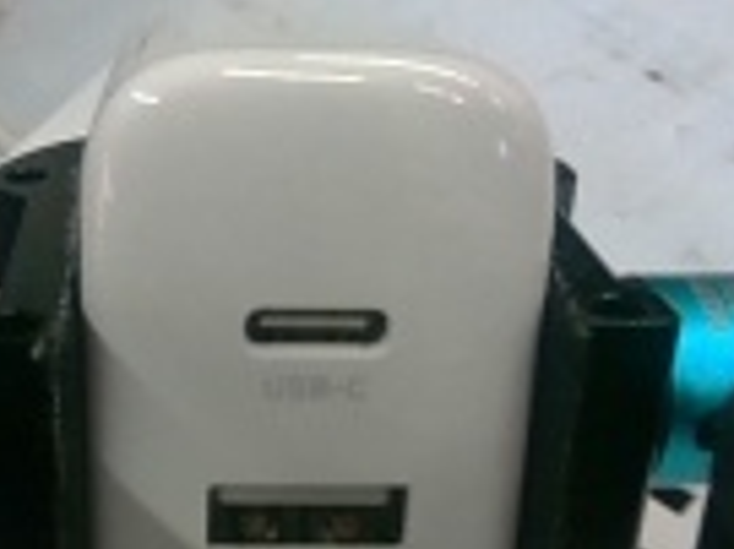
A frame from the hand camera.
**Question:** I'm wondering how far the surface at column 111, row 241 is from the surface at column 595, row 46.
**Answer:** I get 25.9 centimeters.

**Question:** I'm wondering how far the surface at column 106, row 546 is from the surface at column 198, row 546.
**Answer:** I get 0.7 centimeters.

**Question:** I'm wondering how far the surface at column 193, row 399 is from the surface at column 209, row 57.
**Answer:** I get 2.6 centimeters.

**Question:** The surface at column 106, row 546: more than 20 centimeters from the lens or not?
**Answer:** no

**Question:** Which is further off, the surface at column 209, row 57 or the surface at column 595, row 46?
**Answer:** Probably the surface at column 595, row 46.

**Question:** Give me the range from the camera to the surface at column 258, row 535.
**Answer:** 9.4 centimeters or so.

